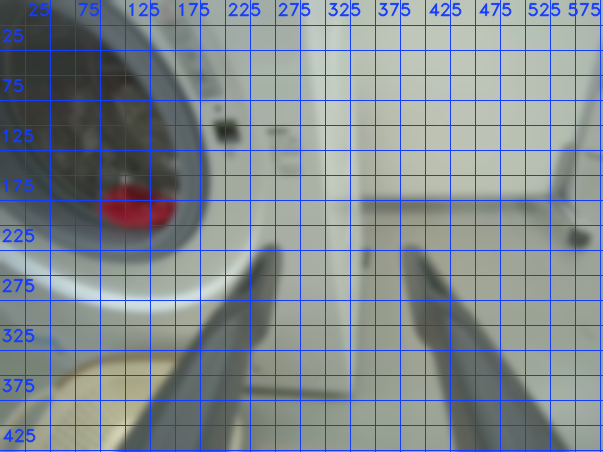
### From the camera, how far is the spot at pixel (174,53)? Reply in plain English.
0.271 m.

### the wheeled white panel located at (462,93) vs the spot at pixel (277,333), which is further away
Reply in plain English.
Looks like the wheeled white panel located at (462,93).

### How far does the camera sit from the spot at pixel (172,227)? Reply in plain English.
About 0.377 m.

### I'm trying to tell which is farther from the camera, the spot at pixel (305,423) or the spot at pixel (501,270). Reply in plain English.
That would be the spot at pixel (501,270).

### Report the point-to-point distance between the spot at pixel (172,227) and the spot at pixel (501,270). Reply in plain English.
About 0.727 m, straight-line.

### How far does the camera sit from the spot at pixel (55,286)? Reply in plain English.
Roughly 0.466 m from the viewpoint.

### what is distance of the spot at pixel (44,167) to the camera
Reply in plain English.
Depth: 0.464 m.

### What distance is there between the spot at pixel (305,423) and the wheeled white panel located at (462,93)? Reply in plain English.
About 0.801 m, straight-line.

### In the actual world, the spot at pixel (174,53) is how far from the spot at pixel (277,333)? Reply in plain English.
I get 0.346 m.

